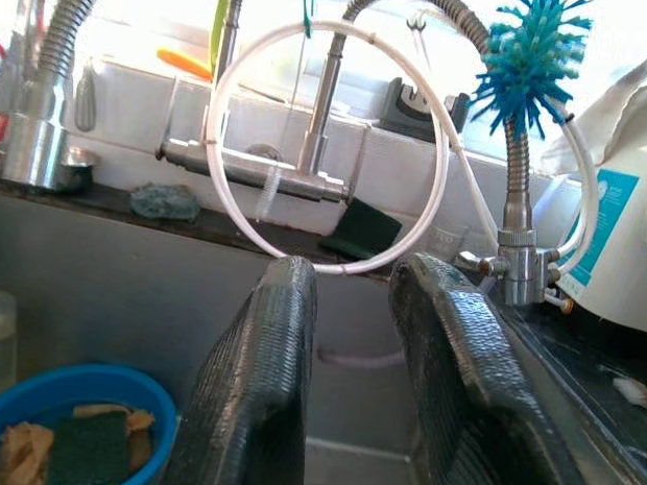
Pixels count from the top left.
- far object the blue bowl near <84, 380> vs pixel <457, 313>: The blue bowl near <84, 380>
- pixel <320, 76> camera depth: 40.6 cm
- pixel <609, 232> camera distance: 35.1 cm
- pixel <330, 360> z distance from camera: 43.4 cm
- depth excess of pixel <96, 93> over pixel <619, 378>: 9.1 cm
